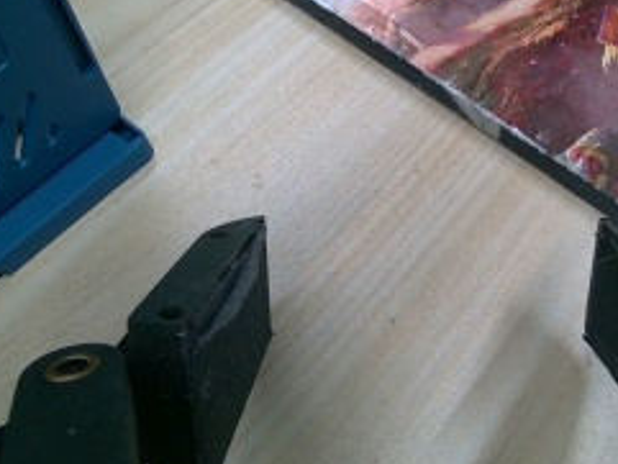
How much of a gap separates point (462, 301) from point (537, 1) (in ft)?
0.275

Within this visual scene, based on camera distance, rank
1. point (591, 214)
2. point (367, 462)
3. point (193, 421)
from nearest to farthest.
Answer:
point (193, 421), point (367, 462), point (591, 214)

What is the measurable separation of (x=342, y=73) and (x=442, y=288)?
0.201ft

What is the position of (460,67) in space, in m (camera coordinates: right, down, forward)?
(0.036, -0.039, 0.129)

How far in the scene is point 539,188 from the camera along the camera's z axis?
0.122 m

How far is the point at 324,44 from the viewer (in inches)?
5.64

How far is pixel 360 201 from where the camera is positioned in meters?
0.121

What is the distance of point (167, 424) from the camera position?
0.069 metres

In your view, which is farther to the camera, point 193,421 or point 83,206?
point 83,206

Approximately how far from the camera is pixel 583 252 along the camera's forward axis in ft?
0.372

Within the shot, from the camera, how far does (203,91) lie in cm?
13.6

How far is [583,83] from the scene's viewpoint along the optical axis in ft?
0.407

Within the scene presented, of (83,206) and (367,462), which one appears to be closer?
(367,462)

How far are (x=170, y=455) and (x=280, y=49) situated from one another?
10.3 centimetres

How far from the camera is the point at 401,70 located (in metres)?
0.135

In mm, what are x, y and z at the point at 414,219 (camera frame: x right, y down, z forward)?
(23, -3, 119)

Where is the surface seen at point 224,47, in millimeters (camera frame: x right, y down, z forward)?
(-21, -46, 143)

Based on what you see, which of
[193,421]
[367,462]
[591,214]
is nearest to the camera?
[193,421]

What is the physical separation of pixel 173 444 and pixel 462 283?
65 millimetres

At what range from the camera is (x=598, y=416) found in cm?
9.8

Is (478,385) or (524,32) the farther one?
(524,32)

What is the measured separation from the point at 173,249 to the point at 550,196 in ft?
0.272

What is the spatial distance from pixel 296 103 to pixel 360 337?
5.9 centimetres
